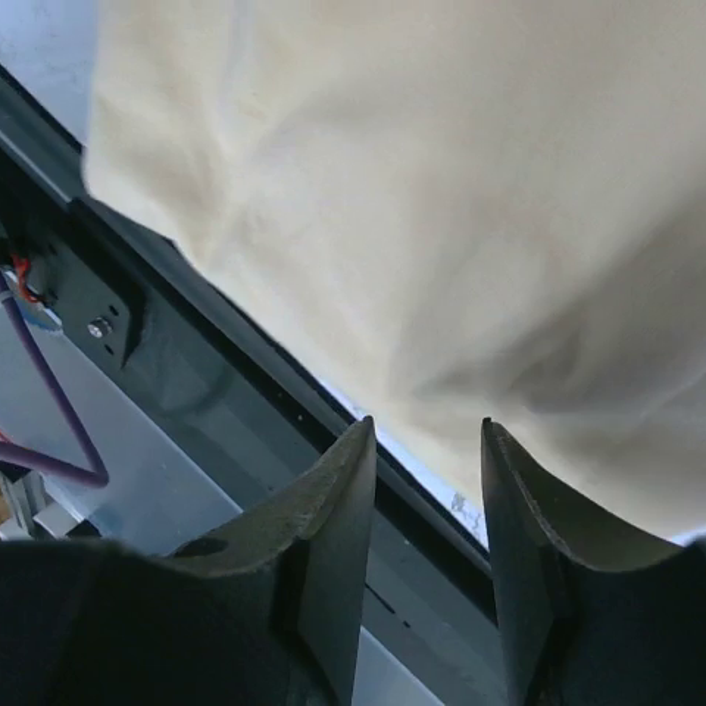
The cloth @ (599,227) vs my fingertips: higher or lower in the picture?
higher
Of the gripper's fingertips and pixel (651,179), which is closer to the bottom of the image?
the gripper's fingertips
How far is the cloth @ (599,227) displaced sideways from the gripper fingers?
right: 3.5 cm
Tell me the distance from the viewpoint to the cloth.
about 11.4 cm
